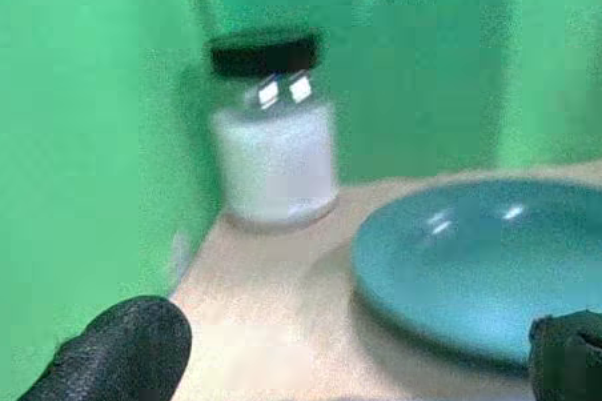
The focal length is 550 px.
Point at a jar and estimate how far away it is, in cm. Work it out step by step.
Pixel: (272, 119)
Opposite edges: (213, 132), (332, 124)
Size in the image = √((332 − 213)² + (132 − 124)²) = 119 px
Physical size ≈ 10.0 cm
Depth = focal length × physical size ÷ size in the image = 550 × 10.0 ÷ 119 = 46.2 cm
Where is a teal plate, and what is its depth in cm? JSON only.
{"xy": [466, 261], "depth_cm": 38.6}
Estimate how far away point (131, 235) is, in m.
0.36
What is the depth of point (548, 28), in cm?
47.3
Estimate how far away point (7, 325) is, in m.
0.25
